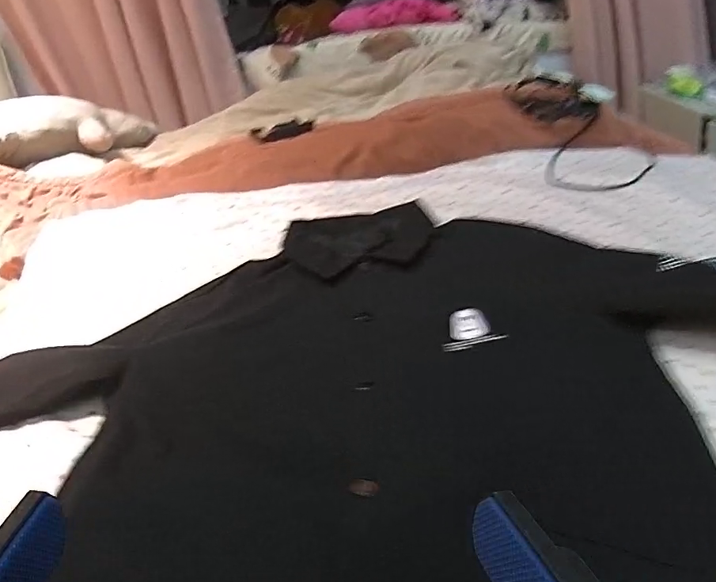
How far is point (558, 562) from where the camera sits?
0.272 feet

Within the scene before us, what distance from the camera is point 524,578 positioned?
0.088m

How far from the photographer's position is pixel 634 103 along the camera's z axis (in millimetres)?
1394

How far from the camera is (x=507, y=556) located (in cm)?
9.7

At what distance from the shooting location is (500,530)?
102mm

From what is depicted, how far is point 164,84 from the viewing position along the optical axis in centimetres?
135.9

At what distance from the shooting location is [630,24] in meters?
1.247

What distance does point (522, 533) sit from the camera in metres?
0.094

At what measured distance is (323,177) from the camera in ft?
2.693
